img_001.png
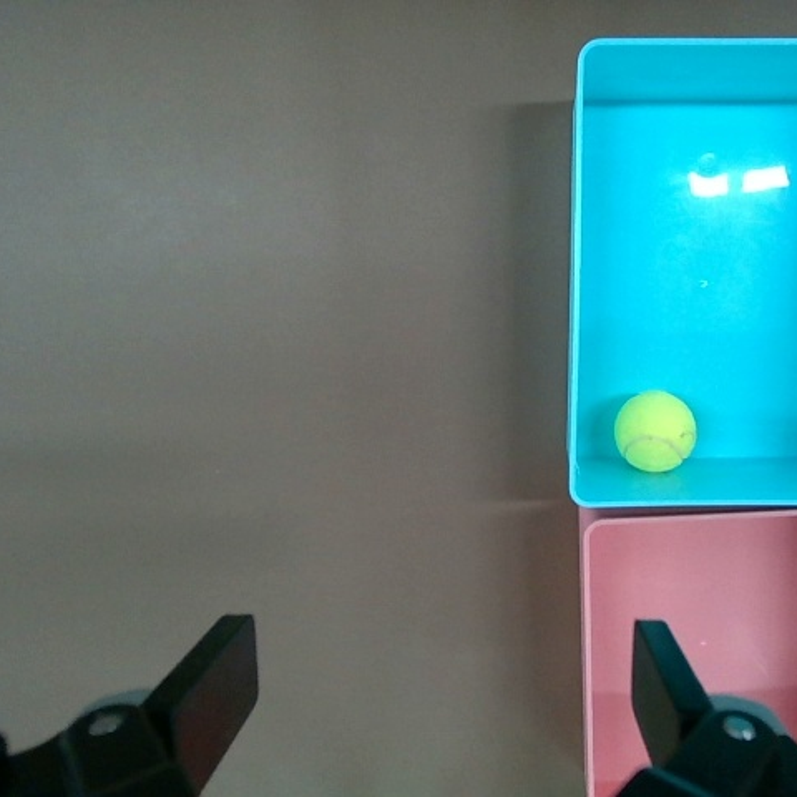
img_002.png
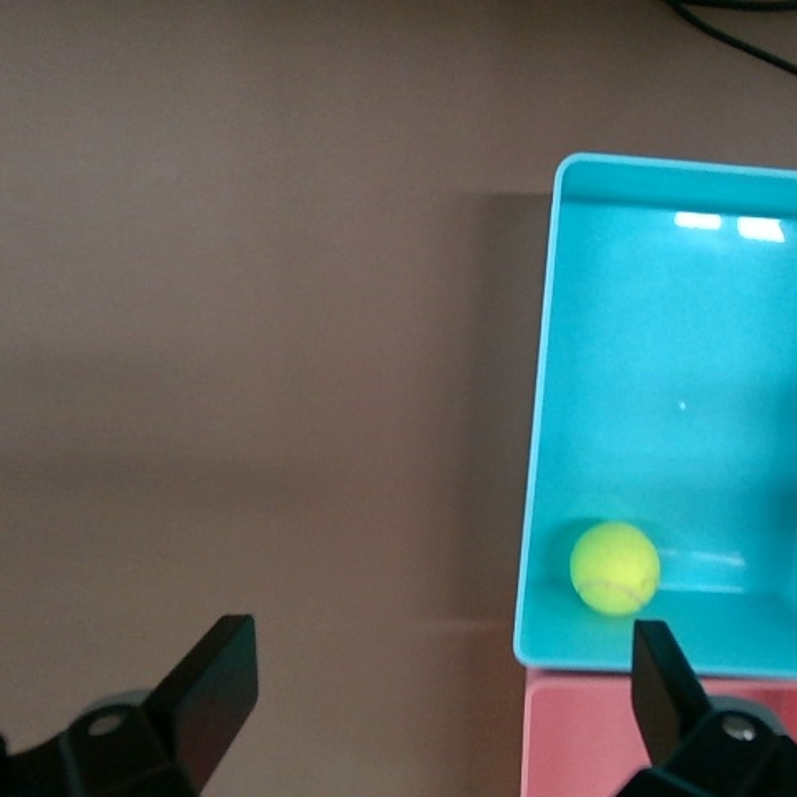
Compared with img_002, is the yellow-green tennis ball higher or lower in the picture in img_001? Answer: higher
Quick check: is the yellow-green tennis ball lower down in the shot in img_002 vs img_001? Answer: yes
